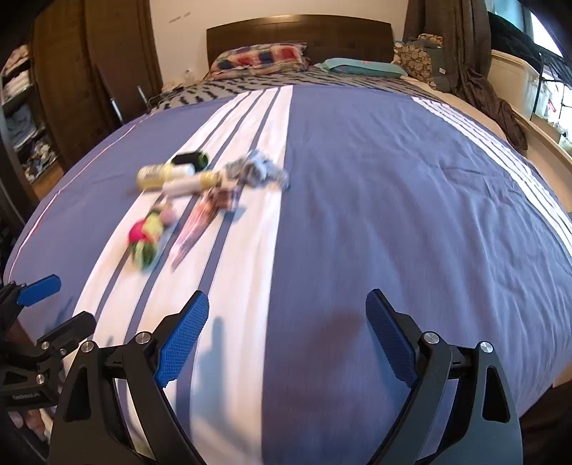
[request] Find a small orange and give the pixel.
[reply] I can't see the small orange here.
[request] Find a long pinkish wrapper. Give the pixel, then the depth in inches.
[reply] (195, 227), 7.6 in
[request] Is there a yellow bottle in view? Answer yes or no.
[reply] yes
[request] Find a white tube and give the pixel.
[reply] (188, 184)
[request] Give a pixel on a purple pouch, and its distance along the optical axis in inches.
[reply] I don't see a purple pouch.
[request] Where in the image do you see a bed, and how far from the camera (in inches)?
[reply] (393, 215), 7.0 in
